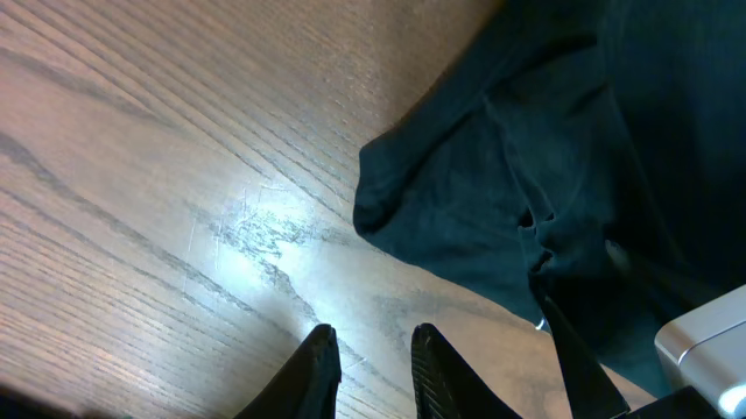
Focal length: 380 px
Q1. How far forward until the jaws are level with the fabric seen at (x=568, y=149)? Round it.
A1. 12 cm

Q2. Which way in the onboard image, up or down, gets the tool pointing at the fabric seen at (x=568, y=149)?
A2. Up

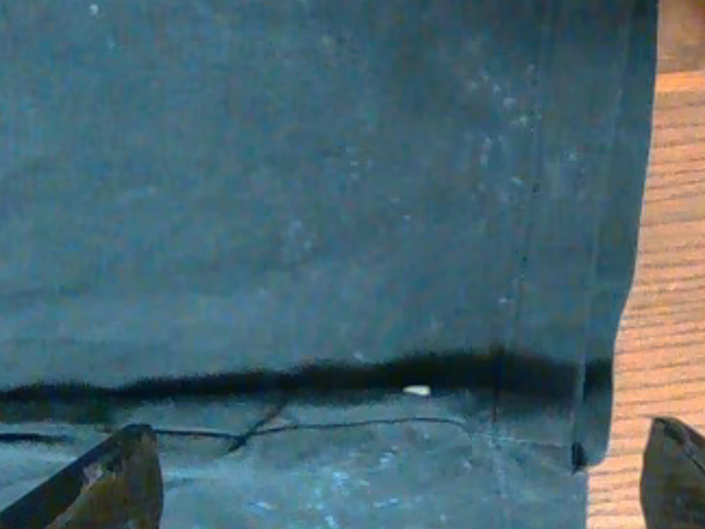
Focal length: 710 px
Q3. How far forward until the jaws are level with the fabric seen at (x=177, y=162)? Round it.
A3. 11 cm

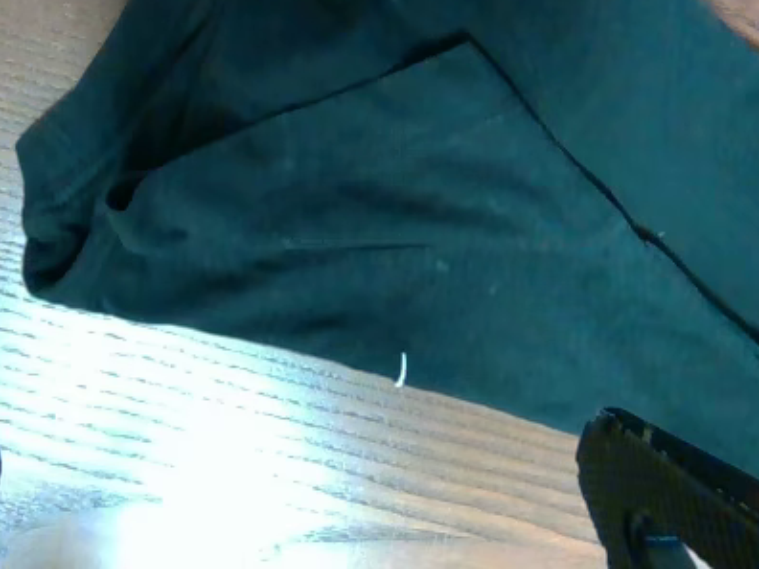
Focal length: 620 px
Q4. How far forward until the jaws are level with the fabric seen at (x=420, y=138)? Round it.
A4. 13 cm

